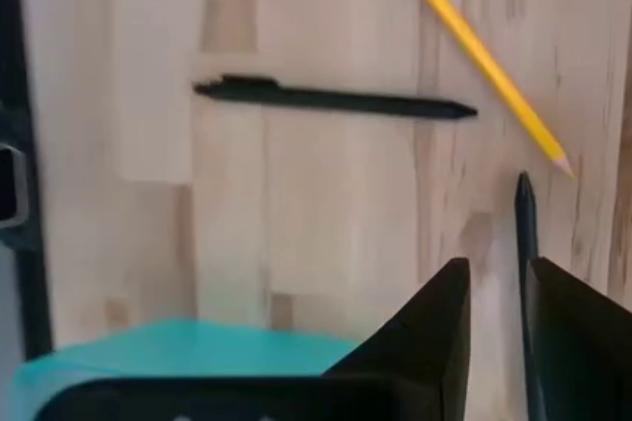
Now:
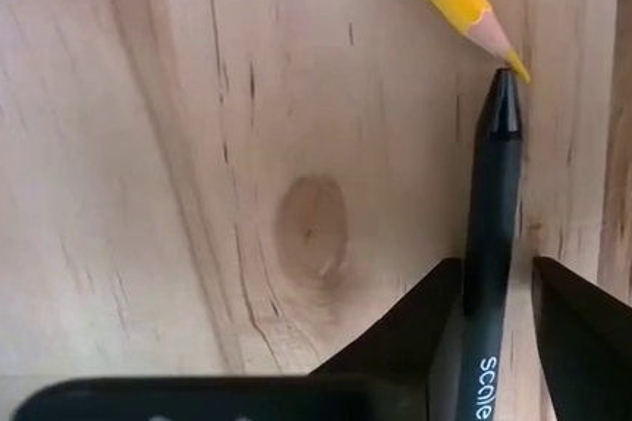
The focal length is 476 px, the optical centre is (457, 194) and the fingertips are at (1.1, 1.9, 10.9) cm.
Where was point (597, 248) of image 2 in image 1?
[608, 260]
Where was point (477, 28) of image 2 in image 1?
[559, 162]
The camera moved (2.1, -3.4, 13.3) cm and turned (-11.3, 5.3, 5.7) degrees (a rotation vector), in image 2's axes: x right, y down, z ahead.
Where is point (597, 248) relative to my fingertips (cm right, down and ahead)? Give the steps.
In image 1: (608, 260)
Lens distortion: small
With the camera's turn undone = (608, 260) rotated by (11.3, -5.3, -5.7) degrees = (561, 153)
Shift in y = 153 - 248 = -95 px
Pixels from centre = 153 - 194 = -41 px
Depth = (focal length * move down - pixels from centre * move ahead) / shift = (476 * (-3.4) - (-41) * 13.3) / (-95) = (-1618.4 - (-545.3)) / (-95) = -1073.1 / (-95) = 11.3 cm
Right of the camera = (x - centre x) * depth / focal length = (597 - 457) * 11.3 / 476 = 3.3 cm
Down from the camera = (y - centre y) * depth / focal length = (248 - 194) * 11.3 / 476 = 1.3 cm
From the fingertips = (right, down, depth) - fingertips = (3.3, 1.3, 11.3) - (1.1, 1.9, 10.9) = (2.2, -0.6, 0.4) cm
Would the fingertips close on that exact spot? maybe
